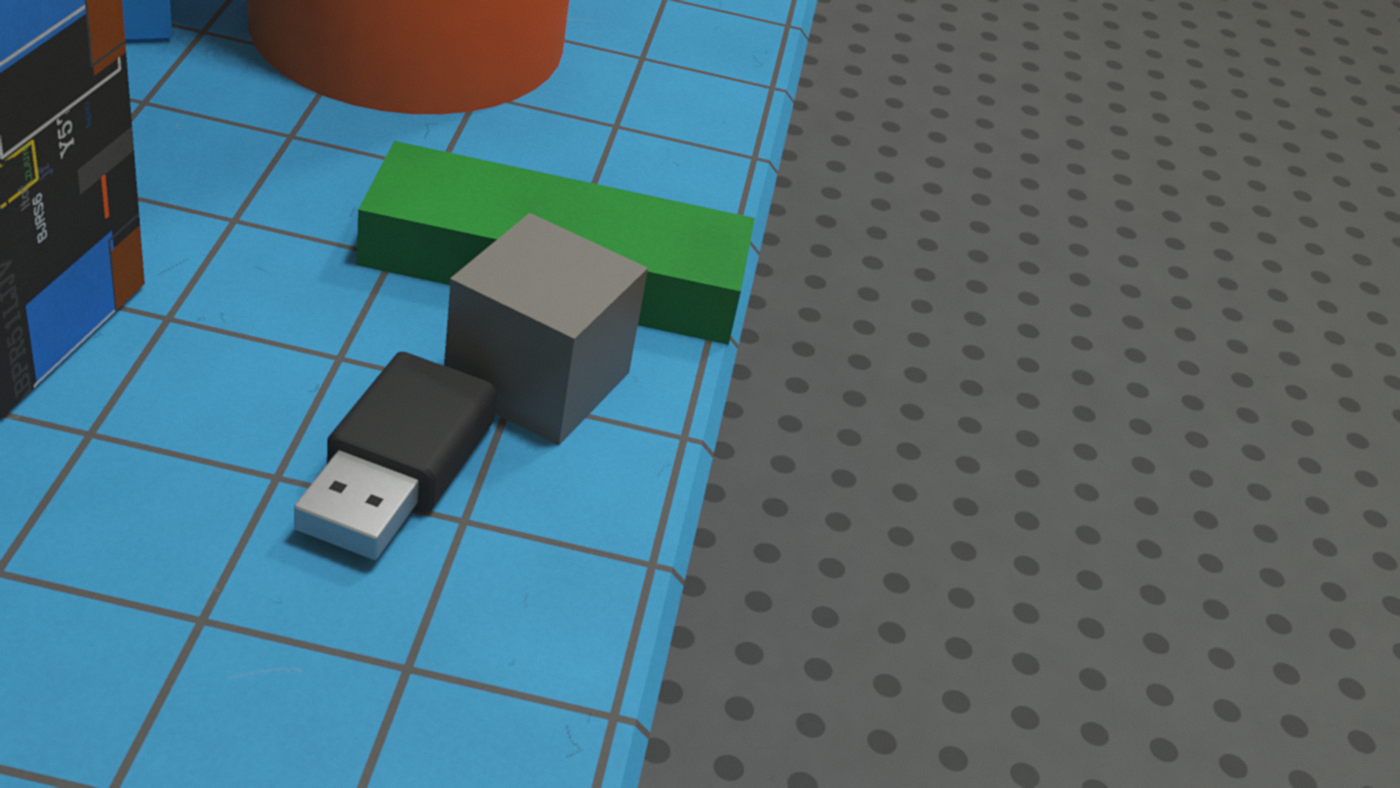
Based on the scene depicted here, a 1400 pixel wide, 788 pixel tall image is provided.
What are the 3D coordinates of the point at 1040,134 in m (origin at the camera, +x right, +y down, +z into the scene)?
(0.416, -0.317, 1.981)

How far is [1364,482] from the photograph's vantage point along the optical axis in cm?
158.4

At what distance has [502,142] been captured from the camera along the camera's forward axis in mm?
290

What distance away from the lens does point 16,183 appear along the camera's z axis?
205 millimetres

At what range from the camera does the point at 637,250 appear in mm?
254

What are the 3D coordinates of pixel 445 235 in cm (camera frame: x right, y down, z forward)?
(-3.9, -2.5, 25.1)

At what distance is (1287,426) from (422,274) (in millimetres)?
1514

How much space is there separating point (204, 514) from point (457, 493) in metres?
0.034

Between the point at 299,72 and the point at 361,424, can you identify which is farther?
the point at 299,72

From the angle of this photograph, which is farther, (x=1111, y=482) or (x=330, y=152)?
(x=1111, y=482)

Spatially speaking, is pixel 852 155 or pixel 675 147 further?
pixel 852 155

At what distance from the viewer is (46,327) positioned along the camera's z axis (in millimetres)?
223

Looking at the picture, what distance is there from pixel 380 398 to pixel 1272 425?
153.5 cm

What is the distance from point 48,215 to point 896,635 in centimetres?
117.2

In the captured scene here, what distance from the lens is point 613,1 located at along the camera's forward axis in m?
0.335

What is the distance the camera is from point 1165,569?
57.00 inches

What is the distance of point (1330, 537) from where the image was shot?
1.516m

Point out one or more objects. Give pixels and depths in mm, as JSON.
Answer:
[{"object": "block", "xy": [482, 200], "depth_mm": 257}]
